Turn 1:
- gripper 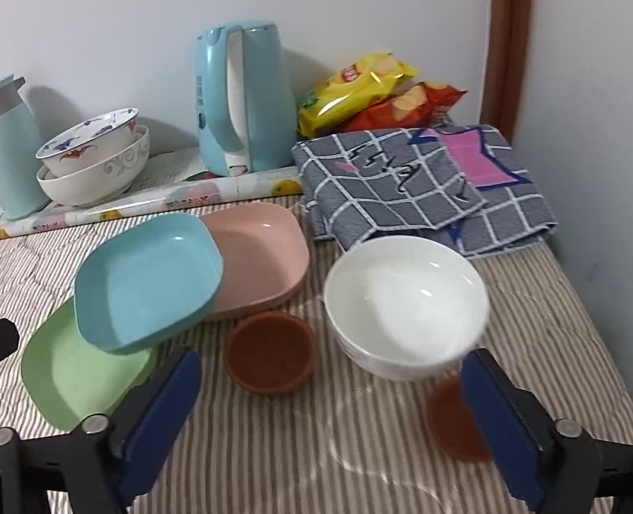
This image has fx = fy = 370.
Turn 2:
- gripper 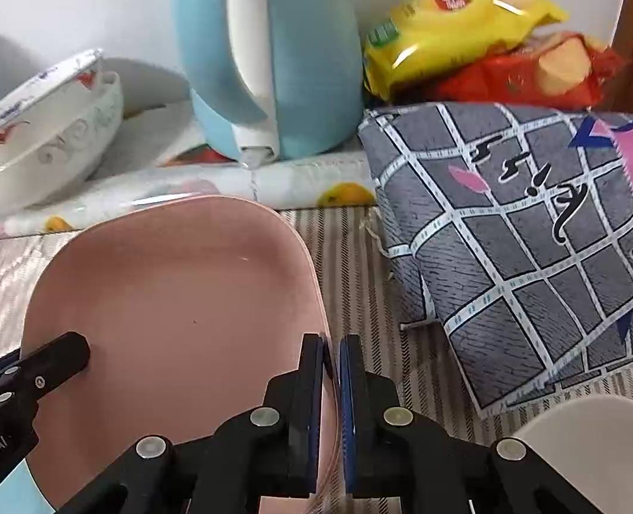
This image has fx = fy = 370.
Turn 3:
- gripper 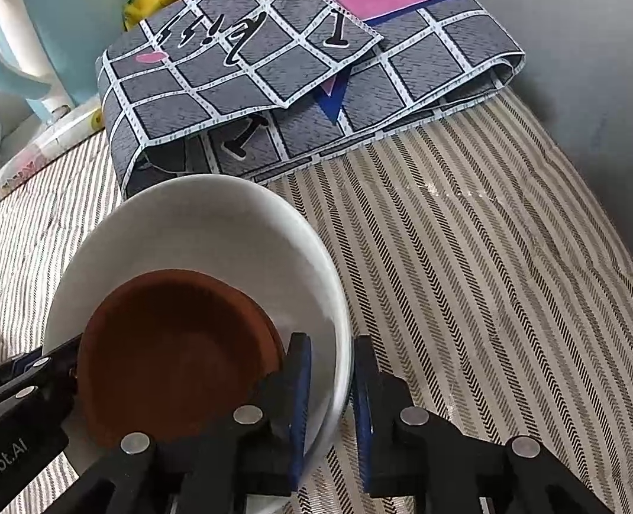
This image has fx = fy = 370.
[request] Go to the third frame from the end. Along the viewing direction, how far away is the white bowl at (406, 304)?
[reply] 29.7 centimetres
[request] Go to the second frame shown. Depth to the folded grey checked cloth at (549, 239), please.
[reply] 17.8 centimetres
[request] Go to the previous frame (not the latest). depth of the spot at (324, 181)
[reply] 23.5 centimetres
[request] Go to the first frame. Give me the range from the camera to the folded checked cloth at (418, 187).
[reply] 38.9 centimetres
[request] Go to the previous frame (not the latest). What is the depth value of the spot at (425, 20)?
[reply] 24.7 centimetres
